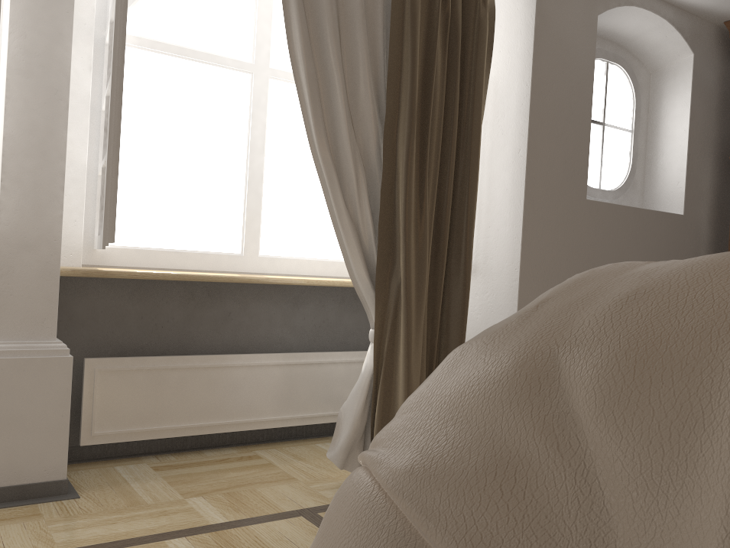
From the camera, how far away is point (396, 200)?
2.67 m

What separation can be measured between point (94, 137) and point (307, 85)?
1025 millimetres

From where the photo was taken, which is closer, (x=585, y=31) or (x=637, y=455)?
(x=637, y=455)

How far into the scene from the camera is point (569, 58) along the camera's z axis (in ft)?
10.0

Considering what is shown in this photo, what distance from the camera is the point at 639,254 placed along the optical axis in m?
3.40

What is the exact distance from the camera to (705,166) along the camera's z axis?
3.71 m

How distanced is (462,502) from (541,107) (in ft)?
9.25

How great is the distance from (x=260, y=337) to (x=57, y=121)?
4.39ft

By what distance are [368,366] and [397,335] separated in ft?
0.58

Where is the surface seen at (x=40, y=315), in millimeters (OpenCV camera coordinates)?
(-1132, 144, 2364)

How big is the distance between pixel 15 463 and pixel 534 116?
7.94 ft

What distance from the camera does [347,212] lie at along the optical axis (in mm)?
2623

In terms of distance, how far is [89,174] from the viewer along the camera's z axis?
2.88 metres

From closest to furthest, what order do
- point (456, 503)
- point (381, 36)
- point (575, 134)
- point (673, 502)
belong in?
point (673, 502)
point (456, 503)
point (381, 36)
point (575, 134)

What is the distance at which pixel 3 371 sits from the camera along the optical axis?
7.42 feet

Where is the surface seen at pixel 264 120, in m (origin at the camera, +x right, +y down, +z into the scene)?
(-0.49, -0.75, 3.33)

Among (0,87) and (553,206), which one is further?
(553,206)

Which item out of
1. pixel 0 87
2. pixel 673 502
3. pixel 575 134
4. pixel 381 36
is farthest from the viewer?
pixel 575 134

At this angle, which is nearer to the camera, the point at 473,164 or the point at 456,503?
the point at 456,503

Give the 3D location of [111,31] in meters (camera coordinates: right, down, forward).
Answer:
(-0.96, -0.92, 2.58)

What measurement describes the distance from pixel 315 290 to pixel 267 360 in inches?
17.8

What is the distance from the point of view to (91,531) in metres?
2.10

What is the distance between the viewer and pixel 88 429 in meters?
2.71
